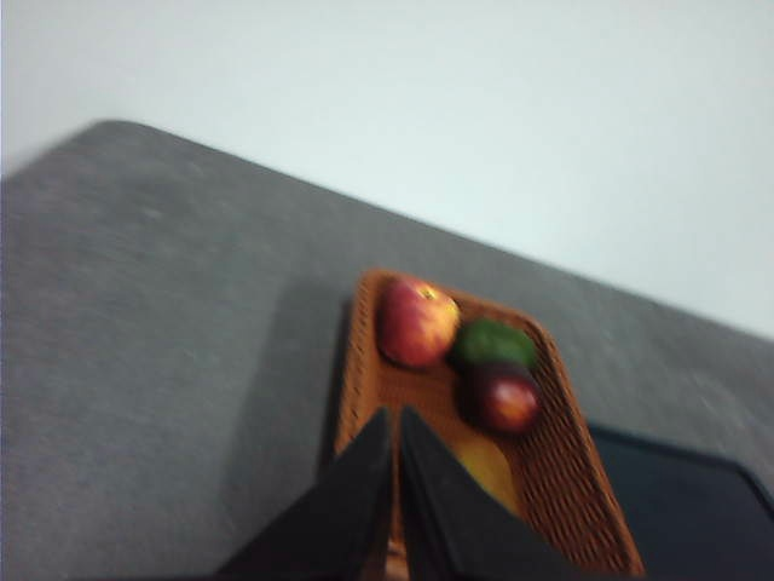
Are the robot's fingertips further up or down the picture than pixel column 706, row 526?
up
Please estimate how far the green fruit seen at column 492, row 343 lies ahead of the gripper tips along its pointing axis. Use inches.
approx. 13.1 inches
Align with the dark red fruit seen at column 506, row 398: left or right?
right
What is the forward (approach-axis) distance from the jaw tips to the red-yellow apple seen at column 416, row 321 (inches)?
approx. 12.1 inches
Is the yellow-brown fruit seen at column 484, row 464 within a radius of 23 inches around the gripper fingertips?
yes
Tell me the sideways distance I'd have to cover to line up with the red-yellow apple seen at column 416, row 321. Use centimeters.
right 1.6 centimeters
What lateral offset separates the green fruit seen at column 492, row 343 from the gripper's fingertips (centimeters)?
right 8.4 centimeters
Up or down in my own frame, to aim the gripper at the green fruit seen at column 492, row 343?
down
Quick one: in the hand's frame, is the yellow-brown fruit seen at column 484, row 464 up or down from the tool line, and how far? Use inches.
down 6.3 inches
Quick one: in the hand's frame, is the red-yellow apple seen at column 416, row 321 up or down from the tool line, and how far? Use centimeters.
down 11.0 centimeters
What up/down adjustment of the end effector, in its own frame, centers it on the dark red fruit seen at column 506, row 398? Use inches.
down 6.2 inches
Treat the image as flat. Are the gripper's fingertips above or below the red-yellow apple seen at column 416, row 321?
below
